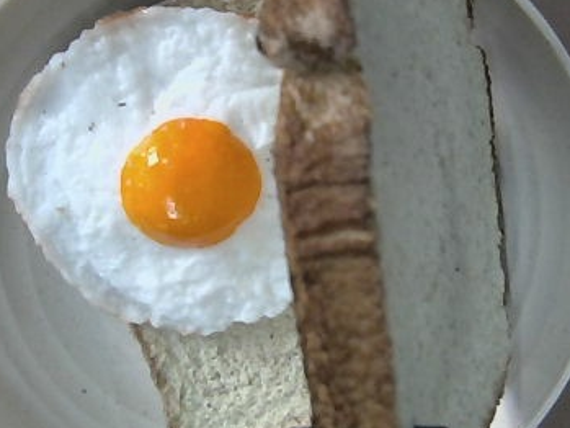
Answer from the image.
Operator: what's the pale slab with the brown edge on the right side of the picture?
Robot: it's a slice of white bread.
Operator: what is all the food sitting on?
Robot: a light-colored plate
Operator: Which of the bread at (422, 167) and the point at (494, 25) is the camera farther from?
Robot: The point at (494, 25).
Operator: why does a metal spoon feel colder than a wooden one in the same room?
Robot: metal conducts heat away from your hand faster than wood does.
Operator: How much is the distance from the fried egg at (178, 183) to the point at (335, 12) (inches)?
Robot: Around 3.3 inches.
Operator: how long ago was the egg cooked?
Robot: i can't tell from the photo when the egg was cooked.
Operator: Is it the fried egg at (178, 183) or the point at (435, 167) that's farther from the camera?
Robot: The fried egg at (178, 183).
